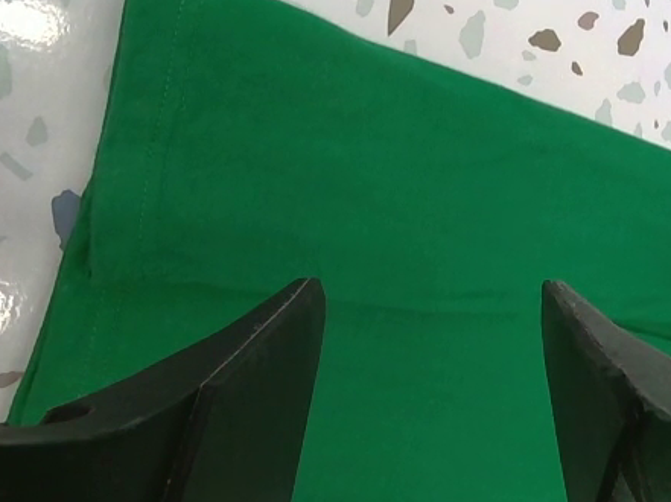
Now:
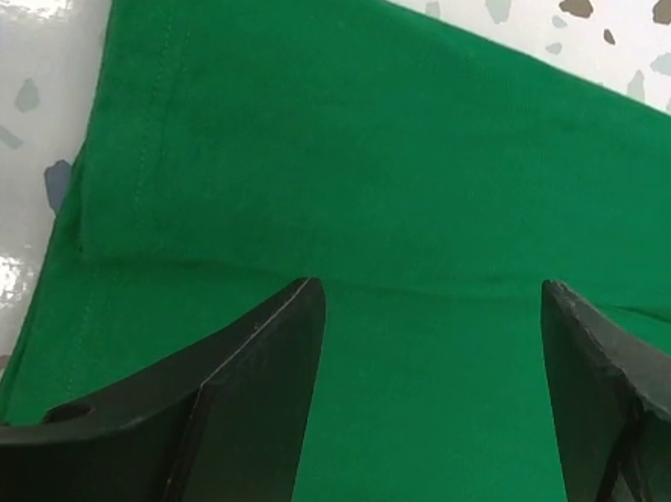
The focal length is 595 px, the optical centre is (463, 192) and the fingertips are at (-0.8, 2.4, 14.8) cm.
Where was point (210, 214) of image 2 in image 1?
[208, 240]
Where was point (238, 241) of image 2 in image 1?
[234, 264]
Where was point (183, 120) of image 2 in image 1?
[182, 154]
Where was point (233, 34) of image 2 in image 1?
[227, 74]
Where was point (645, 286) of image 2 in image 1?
[621, 299]
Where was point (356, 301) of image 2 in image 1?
[346, 318]
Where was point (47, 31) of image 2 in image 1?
[57, 74]
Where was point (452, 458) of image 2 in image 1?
[440, 467]
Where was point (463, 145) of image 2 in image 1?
[442, 170]
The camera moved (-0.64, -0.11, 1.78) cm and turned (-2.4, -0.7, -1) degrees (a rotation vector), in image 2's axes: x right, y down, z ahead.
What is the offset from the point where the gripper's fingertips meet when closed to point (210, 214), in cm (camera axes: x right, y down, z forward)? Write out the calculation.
In image 1: (208, 240)
Lens distortion: small
Corrected for the turn = (208, 240) rotated by (2.4, 0.7, 1) degrees = (217, 210)
Disparity in x = 217 - 210 = 7 px, too small to triangulate
Estimated depth: about 20.0 cm
Right of the camera = (x - centre x) * depth / focal length = (210 - 463) * 20.0 / 595 = -8.5 cm
Down from the camera = (y - centre y) * depth / focal length = (214 - 192) * 20.0 / 595 = 0.7 cm
From the fingertips = (right, down, depth) - fingertips = (-8.5, 0.7, 20.0) - (-0.8, 2.4, 14.8) = (-7.7, -1.7, 5.2) cm
If I closed now, would that point be between the fingertips? no
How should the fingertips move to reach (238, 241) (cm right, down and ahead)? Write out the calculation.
In image 1: (234, 264)
Lens distortion: small
Corrected for the turn = (234, 264) rotated by (2.4, 0.7, 1) degrees = (242, 235)
Disparity in y = 235 - 241 = -6 px, too small to triangulate
Estimated depth: about 20.7 cm
Right of the camera = (x - centre x) * depth / focal length = (238 - 463) * 20.7 / 595 = -7.8 cm
Down from the camera = (y - centre y) * depth / focal length = (241 - 192) * 20.7 / 595 = 1.7 cm
From the fingertips = (right, down, depth) - fingertips = (-7.8, 1.7, 20.7) - (-0.8, 2.4, 14.8) = (-7.0, -0.7, 5.9) cm
If I closed now, would that point be between the fingertips? no
